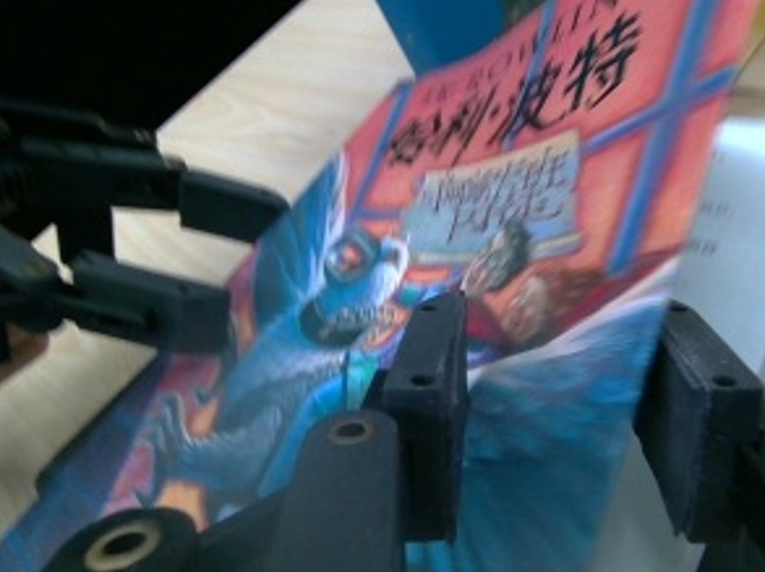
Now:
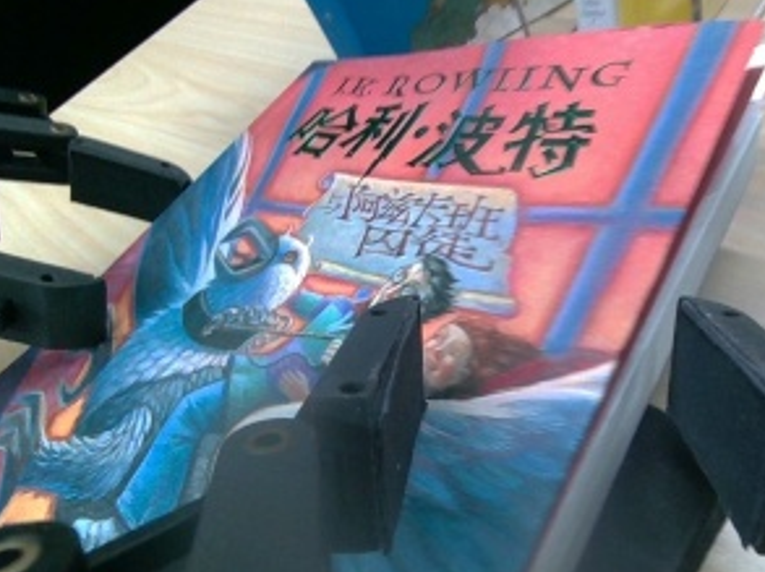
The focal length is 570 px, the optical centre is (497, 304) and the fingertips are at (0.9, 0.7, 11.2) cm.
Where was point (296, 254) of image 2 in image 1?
[396, 252]
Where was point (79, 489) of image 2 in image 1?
[223, 480]
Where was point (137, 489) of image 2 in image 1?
[274, 478]
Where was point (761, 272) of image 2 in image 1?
out of view
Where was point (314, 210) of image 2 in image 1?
[410, 210]
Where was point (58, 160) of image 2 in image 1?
[169, 190]
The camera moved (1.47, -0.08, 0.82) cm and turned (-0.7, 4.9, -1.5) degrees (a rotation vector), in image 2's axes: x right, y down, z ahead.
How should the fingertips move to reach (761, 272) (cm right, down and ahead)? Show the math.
Match in image 1: out of view, so can't triangulate
Depth by eye: about 17.2 cm
Right of the camera = (x - centre x) * depth / focal length = (761 - 497) * 17.2 / 570 = 8.0 cm
Down from the camera = (y - centre y) * depth / focal length = (272 - 304) * 17.2 / 570 = -1.0 cm
Offset = (right, down, depth) - fingertips = (8.0, -1.0, 17.2) - (0.9, 0.7, 11.2) = (7.1, -1.7, 6.0) cm
Is that point where the fingertips would close? no
